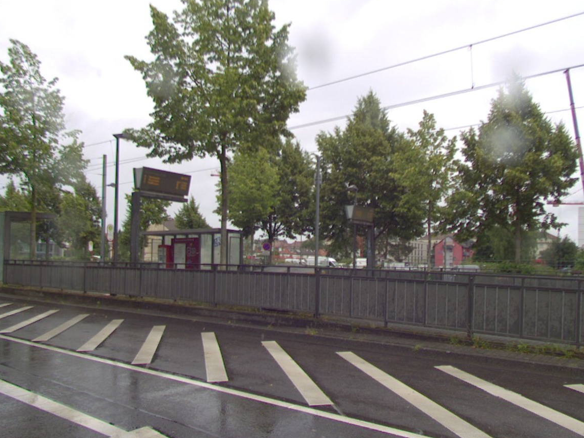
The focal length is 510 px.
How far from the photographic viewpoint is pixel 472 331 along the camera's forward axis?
24.7ft

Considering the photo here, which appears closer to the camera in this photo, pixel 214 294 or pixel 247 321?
pixel 247 321

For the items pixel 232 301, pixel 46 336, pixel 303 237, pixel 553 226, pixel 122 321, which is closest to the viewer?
pixel 46 336

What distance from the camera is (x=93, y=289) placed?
47.2 feet

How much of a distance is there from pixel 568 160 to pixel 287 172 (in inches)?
756

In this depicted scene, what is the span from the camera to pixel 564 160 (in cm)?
2860

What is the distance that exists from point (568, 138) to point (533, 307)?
25.3 metres

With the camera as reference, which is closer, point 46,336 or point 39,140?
point 46,336

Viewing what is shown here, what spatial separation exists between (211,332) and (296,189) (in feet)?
99.1

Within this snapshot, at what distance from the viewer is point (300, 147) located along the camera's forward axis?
43133 mm

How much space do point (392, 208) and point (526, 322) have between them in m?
26.3

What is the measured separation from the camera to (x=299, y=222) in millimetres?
39164

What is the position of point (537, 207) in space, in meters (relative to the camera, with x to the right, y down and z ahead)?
(14.74, -0.65, 30.80)

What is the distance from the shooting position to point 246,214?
26.8m

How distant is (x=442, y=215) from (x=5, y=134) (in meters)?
23.8

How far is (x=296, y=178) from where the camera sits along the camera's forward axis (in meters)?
40.7

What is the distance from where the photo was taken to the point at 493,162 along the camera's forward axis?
28.5m

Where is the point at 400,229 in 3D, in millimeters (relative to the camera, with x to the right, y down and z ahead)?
(7430, 717, 34959)

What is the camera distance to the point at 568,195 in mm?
29254

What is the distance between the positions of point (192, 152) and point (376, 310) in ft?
20.7

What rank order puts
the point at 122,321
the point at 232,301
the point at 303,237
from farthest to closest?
the point at 303,237
the point at 122,321
the point at 232,301

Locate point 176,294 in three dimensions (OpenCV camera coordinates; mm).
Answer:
(-2760, 1758, 12011)

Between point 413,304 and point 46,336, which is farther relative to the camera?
point 46,336
